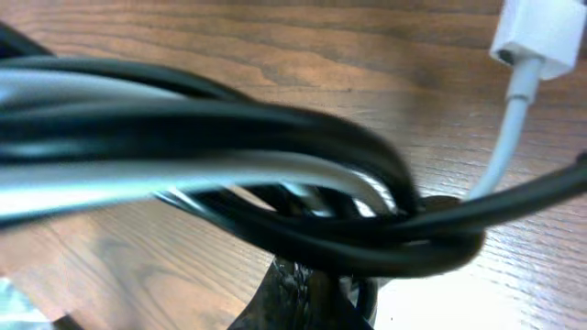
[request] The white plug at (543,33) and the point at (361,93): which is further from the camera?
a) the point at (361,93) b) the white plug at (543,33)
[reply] a)
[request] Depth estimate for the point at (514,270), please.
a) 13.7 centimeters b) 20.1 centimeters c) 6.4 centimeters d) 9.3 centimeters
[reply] a)
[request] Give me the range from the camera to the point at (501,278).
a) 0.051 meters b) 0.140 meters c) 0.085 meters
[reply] b)
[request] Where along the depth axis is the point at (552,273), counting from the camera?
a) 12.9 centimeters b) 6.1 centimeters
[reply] a)
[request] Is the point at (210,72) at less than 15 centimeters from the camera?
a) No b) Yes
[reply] a)
